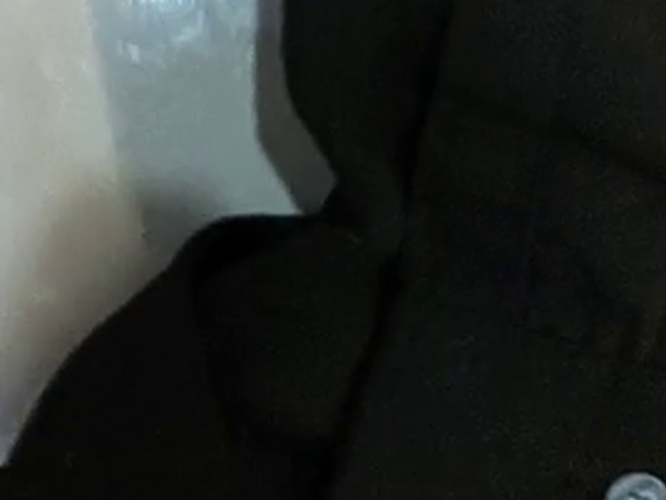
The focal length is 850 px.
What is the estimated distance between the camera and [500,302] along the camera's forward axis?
14.0 cm

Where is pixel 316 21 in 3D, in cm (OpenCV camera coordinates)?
(-0.3, -3.6, 13.1)

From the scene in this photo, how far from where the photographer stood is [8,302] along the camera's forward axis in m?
0.141

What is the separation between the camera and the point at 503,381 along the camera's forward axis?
0.141 metres

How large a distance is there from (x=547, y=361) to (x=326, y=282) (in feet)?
0.135

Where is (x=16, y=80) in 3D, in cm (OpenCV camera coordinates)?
(-5.4, -2.8, 13.6)

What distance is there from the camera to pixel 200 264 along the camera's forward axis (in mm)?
135

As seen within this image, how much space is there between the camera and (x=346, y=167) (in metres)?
0.134

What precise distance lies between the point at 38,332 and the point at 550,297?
0.292 ft

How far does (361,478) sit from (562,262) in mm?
50

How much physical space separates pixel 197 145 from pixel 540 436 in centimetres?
7.8

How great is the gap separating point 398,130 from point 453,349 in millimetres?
37

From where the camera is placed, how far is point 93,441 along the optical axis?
12.8 centimetres

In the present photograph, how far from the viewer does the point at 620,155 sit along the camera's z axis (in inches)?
5.42

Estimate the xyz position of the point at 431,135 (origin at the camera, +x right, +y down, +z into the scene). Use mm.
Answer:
(16, -18, 134)

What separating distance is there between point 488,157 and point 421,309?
27 millimetres

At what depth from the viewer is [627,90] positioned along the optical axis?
0.438ft

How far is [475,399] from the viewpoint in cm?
14.1
